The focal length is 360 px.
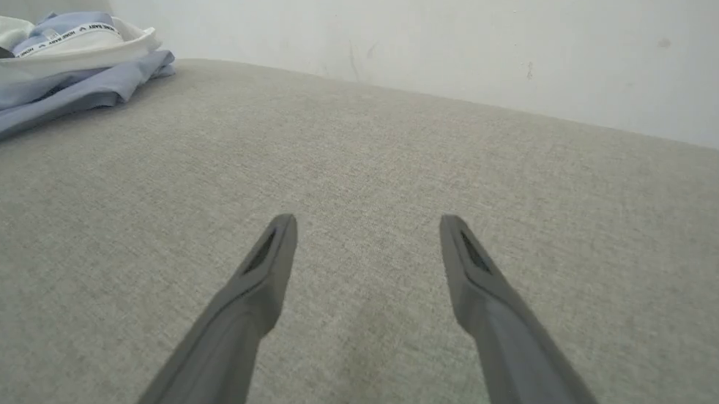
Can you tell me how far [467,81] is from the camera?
0.47 meters

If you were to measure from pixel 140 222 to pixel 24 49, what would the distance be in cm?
30.0

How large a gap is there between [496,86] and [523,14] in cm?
8.6

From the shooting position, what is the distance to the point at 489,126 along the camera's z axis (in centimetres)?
25.0

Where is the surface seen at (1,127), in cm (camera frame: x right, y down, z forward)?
(-27.4, -5.7, 27.6)

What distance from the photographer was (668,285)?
0.406 ft

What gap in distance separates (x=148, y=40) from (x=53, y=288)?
32.3 cm

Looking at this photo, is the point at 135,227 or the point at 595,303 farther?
the point at 135,227

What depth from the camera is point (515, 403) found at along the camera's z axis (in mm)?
62

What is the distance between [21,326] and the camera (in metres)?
0.14

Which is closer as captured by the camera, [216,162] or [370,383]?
[370,383]

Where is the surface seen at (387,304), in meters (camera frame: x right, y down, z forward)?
(0.010, 0.036, 0.126)

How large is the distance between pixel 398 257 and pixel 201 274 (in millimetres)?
79

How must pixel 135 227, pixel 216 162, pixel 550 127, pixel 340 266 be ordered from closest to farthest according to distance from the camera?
pixel 340 266
pixel 135 227
pixel 216 162
pixel 550 127

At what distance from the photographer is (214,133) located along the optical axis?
0.26 m

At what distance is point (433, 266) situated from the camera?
13.8 cm

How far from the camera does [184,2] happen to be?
0.72 meters

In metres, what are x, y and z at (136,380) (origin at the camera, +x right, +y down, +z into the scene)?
(-0.070, 0.057, 0.113)

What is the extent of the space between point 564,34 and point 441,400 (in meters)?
0.42

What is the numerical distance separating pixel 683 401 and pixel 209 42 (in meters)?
0.85

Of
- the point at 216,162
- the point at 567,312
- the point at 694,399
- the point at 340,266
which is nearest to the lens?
the point at 694,399

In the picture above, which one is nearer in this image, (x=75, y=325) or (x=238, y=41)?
(x=75, y=325)

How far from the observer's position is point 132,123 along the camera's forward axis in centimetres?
28.7
